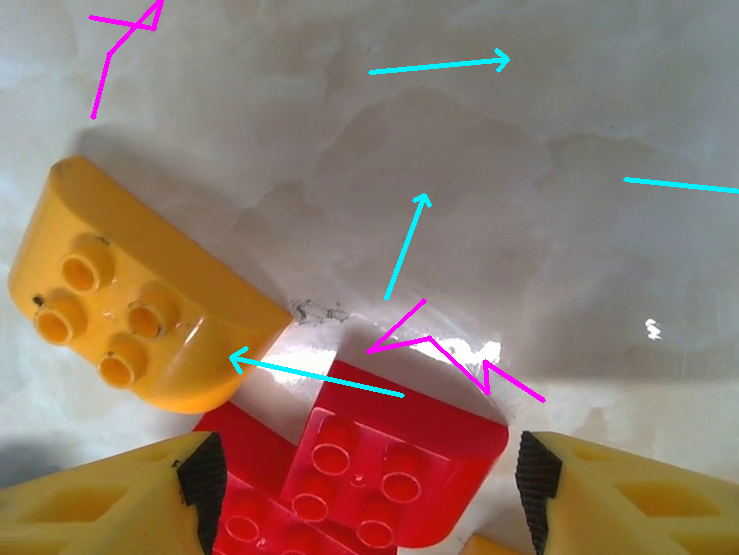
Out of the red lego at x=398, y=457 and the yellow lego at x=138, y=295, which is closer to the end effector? the red lego
